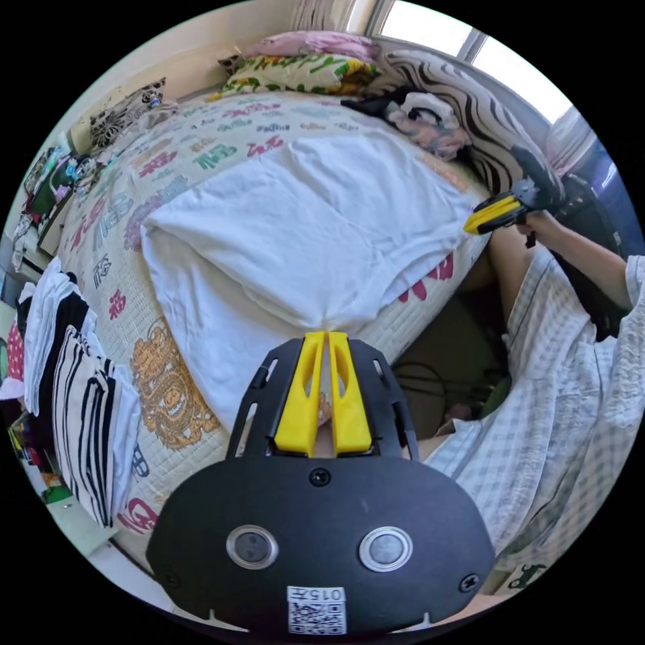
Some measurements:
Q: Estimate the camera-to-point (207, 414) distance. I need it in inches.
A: 6.2 in
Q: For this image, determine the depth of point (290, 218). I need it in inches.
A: 8.4 in
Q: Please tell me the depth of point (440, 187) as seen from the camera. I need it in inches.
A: 11.0 in
